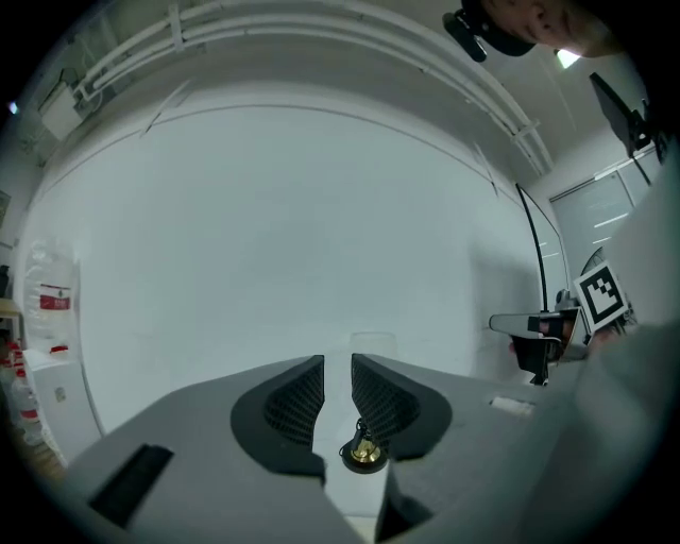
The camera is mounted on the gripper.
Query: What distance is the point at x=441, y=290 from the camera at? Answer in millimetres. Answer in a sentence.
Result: From the lens, the point at x=441, y=290 is about 577 millimetres away.
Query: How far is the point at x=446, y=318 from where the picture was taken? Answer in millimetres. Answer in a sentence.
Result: The point at x=446, y=318 appears at a camera distance of 558 millimetres.
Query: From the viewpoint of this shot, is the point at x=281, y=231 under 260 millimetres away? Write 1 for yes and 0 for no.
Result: 0
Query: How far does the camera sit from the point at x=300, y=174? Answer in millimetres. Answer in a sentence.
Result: From where the picture was taken, the point at x=300, y=174 is about 543 millimetres away.
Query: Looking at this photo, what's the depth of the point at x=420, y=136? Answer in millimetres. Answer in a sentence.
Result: The point at x=420, y=136 appears at a camera distance of 786 millimetres.
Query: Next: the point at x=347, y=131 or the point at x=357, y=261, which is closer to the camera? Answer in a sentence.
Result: Of the point at x=347, y=131 and the point at x=357, y=261, nearest the camera position is the point at x=357, y=261.
